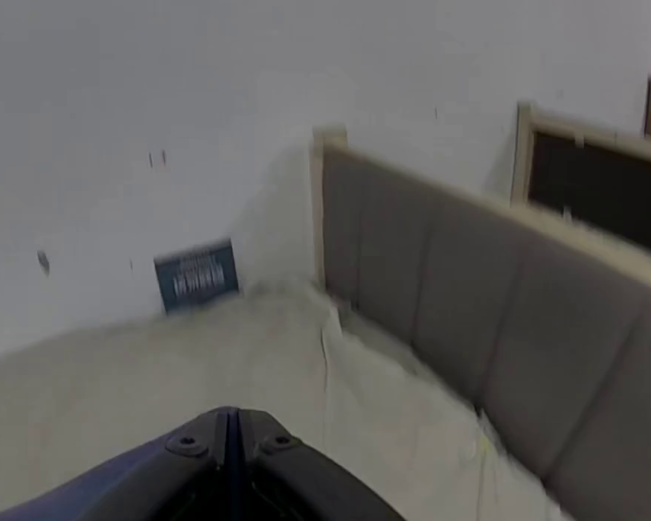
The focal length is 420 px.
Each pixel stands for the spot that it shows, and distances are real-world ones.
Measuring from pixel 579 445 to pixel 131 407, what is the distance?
2.046 ft

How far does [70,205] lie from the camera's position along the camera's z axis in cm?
67.7

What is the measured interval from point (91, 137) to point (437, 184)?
588 mm

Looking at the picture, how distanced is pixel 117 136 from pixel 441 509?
772mm

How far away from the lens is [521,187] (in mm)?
1357

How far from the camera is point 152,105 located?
0.689m

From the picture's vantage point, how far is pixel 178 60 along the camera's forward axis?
681 mm

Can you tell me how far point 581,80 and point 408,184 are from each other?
137.9 cm

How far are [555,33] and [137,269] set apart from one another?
153.9 centimetres

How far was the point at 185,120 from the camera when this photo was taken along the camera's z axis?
2.412 ft

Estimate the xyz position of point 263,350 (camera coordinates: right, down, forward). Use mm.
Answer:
(-105, 158, 729)

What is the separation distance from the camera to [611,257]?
0.378m

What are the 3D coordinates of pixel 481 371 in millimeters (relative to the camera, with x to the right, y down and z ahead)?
(207, 144, 526)

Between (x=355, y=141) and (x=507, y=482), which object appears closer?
(x=507, y=482)

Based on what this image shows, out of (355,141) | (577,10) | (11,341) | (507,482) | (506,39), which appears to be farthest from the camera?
(577,10)

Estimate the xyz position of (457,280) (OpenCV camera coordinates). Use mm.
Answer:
(172, 27, 537)

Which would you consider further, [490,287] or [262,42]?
[262,42]

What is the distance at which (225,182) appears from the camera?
831mm

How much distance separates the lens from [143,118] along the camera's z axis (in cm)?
69.0

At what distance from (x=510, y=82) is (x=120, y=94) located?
1126 mm

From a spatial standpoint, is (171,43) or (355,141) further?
(355,141)

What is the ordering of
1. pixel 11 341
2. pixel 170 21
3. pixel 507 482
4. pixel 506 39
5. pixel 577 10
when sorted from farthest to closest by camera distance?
pixel 577 10, pixel 506 39, pixel 11 341, pixel 170 21, pixel 507 482

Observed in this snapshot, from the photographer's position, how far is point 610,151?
1.052 metres
